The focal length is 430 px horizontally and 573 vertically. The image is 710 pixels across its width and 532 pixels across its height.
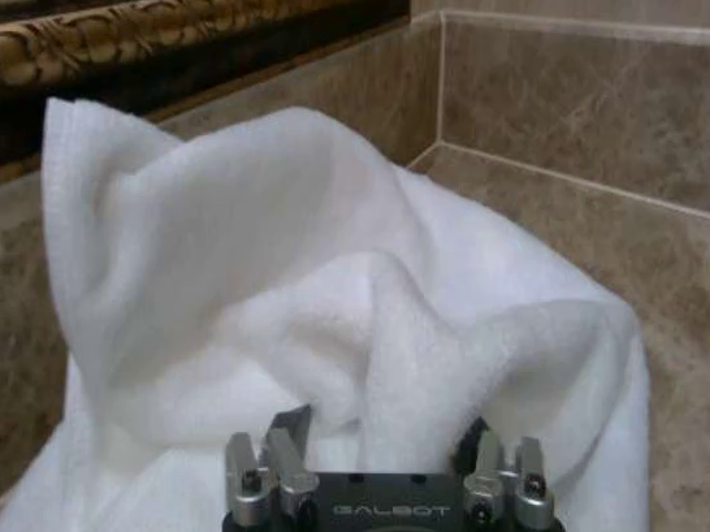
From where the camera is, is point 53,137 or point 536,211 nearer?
point 53,137

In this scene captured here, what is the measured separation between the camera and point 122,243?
18.2 centimetres

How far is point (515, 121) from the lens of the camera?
46.3cm

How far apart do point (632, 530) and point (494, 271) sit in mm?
119

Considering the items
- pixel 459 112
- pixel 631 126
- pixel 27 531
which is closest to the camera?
pixel 27 531

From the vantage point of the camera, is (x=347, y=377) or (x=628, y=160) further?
(x=628, y=160)

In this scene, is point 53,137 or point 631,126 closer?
point 53,137

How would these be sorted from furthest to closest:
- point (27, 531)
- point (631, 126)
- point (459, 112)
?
point (459, 112) > point (631, 126) > point (27, 531)

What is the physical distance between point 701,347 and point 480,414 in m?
0.201

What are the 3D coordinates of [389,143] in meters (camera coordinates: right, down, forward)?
(0.036, -0.093, 0.433)

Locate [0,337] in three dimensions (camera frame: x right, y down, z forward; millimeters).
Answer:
(-166, 25, 196)

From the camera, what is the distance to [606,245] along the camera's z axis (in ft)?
1.190

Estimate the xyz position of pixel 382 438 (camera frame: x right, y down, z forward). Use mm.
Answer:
(11, 52, 168)

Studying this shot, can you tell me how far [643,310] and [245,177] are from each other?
0.282m

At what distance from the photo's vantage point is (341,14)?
0.340m

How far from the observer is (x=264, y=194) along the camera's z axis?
0.227 m

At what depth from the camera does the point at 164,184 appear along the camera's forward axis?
0.621 ft

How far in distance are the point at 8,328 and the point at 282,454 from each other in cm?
15.3

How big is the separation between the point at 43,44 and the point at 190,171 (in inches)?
2.89

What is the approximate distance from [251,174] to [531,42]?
34.4 cm

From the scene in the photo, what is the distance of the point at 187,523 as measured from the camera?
6.51 inches

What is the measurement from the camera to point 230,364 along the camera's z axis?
20.7 centimetres

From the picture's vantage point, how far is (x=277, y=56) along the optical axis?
30.0cm
